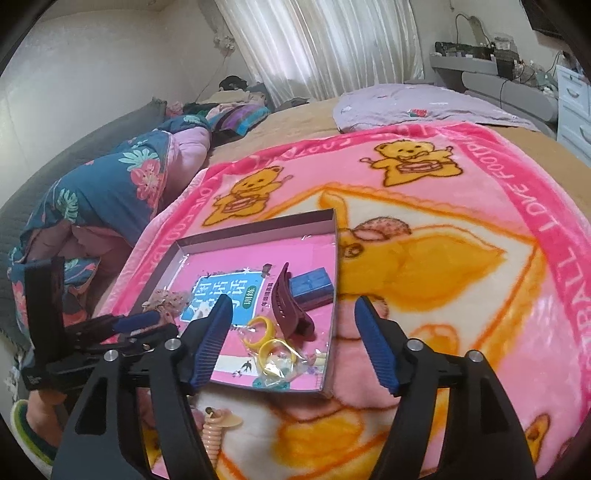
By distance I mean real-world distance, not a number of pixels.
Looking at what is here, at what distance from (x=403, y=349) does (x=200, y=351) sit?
80 millimetres

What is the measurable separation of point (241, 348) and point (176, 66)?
310.6 cm

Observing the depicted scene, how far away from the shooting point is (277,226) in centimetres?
33.3

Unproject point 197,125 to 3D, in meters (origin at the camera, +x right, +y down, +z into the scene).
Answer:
(-0.488, -0.599, 0.978)

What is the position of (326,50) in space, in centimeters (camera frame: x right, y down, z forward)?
(35.5, -206.1, 175.4)

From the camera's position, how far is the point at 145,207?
51.5 centimetres

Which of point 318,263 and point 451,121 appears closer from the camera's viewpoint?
point 318,263

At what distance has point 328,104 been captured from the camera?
3.763 ft

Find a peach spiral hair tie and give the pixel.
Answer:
(216, 428)

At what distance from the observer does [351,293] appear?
0.24m

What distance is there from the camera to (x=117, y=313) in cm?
35.6

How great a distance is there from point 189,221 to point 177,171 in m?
0.29

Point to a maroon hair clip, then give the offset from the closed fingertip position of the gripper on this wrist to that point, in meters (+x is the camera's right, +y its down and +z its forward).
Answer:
(288, 307), offset (-0.005, 0.024, 0.078)

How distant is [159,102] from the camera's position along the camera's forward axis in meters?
1.55

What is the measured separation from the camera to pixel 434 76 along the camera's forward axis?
5.704ft

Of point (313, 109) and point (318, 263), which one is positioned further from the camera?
point (313, 109)

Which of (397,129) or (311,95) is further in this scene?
(311,95)

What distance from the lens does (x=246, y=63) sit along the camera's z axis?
1.98 meters

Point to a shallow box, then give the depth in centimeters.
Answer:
(259, 229), 34.3 centimeters

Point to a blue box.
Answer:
(312, 286)

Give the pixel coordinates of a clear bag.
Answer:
[273,347]

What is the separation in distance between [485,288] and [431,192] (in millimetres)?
189
